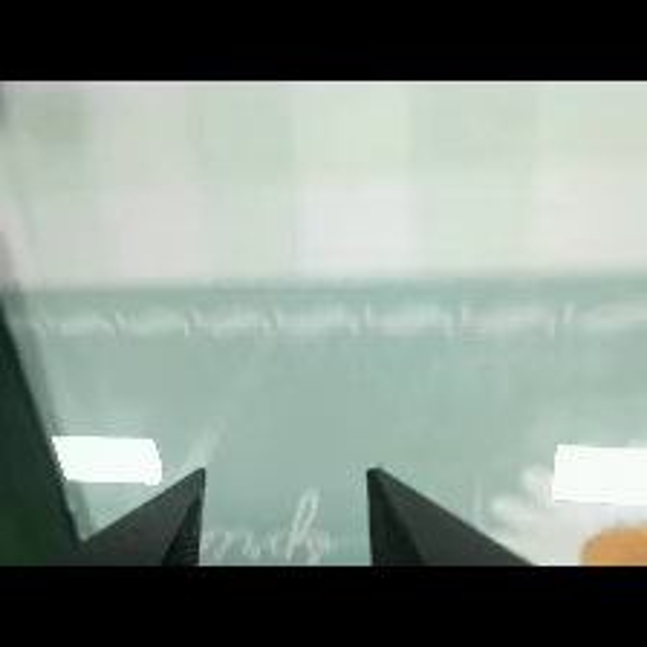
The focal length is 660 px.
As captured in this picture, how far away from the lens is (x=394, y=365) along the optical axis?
10.93 inches

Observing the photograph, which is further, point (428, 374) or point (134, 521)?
point (428, 374)

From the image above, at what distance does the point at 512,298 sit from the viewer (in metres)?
0.253

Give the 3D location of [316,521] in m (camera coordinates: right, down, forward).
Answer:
(0.018, 0.081, 0.329)

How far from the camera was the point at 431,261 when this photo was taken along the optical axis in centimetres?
25.6

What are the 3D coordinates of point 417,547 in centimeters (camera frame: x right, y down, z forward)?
(3.1, 4.2, 14.8)

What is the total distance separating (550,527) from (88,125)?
25.8 cm

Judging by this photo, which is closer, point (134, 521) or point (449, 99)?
point (134, 521)

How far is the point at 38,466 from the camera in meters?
0.350

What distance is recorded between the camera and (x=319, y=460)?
1.013ft

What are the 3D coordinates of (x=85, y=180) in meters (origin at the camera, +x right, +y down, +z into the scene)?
(-0.081, -0.074, 0.275)

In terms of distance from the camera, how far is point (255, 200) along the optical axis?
0.862 feet

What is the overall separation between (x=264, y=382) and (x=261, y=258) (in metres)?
0.058

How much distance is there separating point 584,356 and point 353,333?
90mm

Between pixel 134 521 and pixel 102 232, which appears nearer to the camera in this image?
pixel 134 521

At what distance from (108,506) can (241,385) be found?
11.7cm

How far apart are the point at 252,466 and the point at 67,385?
0.099m

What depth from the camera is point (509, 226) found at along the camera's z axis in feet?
0.801

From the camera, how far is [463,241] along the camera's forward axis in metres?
0.250

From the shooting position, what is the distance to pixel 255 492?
1.078 ft

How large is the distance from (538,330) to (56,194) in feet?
0.673
